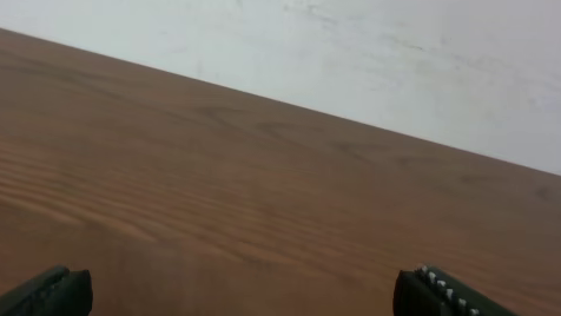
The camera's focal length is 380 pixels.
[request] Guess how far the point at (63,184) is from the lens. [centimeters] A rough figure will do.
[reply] About 33 centimeters from the camera.
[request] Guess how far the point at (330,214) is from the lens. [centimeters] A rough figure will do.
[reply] About 42 centimeters from the camera.
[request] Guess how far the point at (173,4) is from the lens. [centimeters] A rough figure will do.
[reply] About 54 centimeters from the camera.
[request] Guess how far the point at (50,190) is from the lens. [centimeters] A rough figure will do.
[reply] About 32 centimeters from the camera.
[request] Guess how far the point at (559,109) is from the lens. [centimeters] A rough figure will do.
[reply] About 65 centimeters from the camera.
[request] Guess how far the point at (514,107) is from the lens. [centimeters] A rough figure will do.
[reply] About 65 centimeters from the camera.
